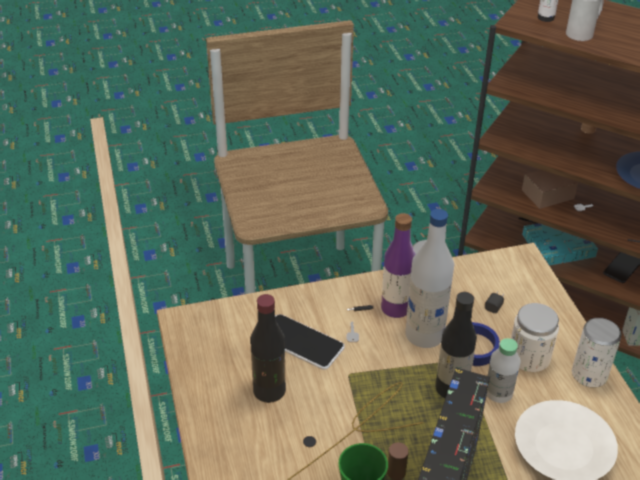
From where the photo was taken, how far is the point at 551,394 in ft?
5.626

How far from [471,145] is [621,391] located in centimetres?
206.6

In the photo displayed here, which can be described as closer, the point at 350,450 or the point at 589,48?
the point at 350,450

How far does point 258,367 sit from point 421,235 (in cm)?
171.8

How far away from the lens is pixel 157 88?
397.4cm

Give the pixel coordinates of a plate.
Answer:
(566, 441)

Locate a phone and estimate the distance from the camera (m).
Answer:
(309, 343), 1.793 m

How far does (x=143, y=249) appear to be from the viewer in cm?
321.0

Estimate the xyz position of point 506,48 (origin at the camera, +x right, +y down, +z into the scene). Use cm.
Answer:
(84.3, -86.6, 424.9)

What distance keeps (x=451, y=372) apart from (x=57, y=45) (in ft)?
10.322

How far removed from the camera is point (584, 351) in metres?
1.682

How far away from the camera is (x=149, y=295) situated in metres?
3.043

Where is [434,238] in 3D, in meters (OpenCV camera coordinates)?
(0.200, -0.003, 1.645)

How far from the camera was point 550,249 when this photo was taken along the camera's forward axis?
286.6 centimetres

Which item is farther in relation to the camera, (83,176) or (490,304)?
(83,176)

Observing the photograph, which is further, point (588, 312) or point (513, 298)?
point (588, 312)

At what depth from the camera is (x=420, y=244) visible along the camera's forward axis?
6.088ft

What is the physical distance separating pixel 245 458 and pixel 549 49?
1668 mm

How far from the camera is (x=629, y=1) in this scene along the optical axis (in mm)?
4600
